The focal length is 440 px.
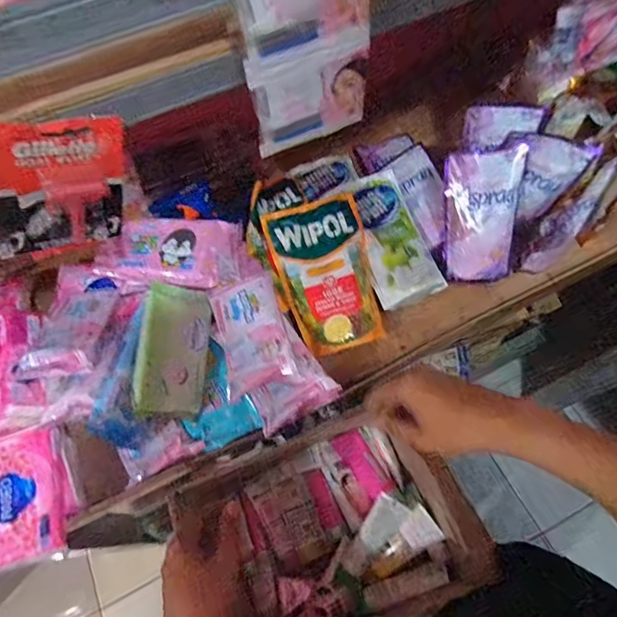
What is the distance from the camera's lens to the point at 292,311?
674mm

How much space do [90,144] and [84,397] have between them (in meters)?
0.329

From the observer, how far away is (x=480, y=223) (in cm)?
64.5

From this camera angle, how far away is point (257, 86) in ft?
1.184

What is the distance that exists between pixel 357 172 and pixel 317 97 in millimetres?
412

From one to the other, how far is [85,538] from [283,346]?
74.0cm

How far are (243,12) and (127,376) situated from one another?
42.9cm

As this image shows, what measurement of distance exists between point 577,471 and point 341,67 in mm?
385

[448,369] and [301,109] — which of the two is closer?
[301,109]

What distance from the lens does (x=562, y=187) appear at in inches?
24.57

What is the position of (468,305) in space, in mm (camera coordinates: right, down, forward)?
(254, -5, 702)

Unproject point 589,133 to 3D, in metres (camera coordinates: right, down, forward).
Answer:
(0.487, -0.302, 0.767)

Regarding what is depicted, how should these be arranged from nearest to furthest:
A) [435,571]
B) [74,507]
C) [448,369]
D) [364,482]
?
[74,507] < [435,571] < [364,482] < [448,369]

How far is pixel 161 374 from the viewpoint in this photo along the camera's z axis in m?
0.580

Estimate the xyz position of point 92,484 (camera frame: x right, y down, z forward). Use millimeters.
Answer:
(-474, 386, 973)

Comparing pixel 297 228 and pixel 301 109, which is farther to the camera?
pixel 297 228

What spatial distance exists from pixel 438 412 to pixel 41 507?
19.55 inches

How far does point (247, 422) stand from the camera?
24.67 inches

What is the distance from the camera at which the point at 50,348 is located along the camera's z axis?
0.590 metres

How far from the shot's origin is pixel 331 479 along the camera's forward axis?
79.9cm

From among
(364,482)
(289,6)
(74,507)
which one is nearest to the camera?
(289,6)

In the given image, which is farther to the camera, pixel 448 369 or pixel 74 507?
pixel 448 369

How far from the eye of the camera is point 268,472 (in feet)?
2.761
